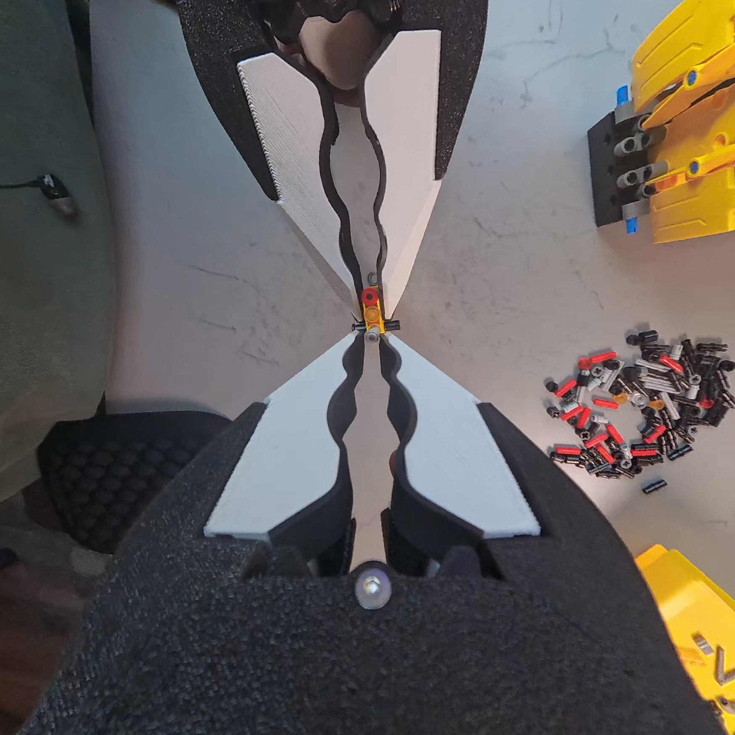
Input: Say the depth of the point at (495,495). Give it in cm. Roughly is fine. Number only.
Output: 7
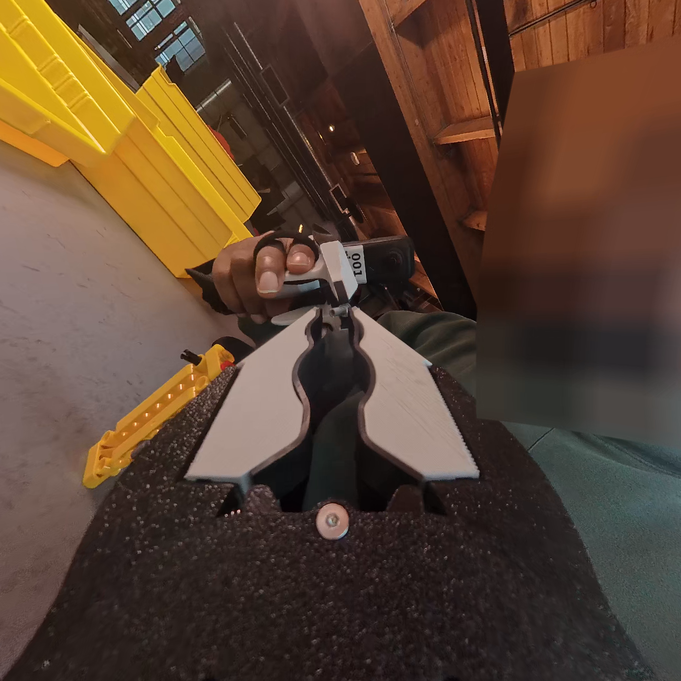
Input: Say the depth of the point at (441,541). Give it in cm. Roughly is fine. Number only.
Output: 5
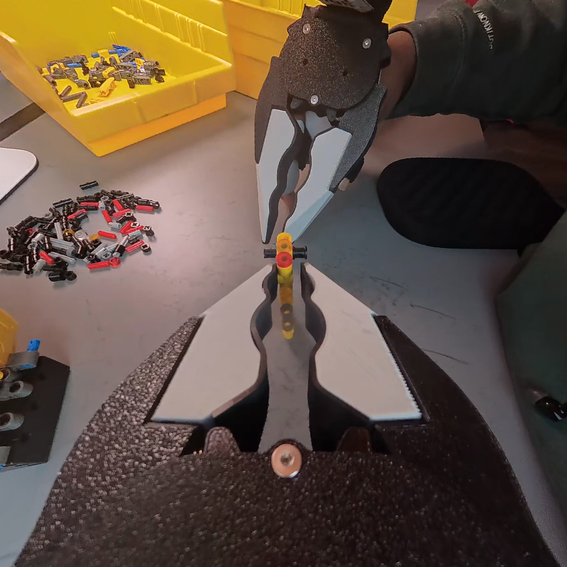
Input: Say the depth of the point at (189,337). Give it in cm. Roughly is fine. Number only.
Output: 9
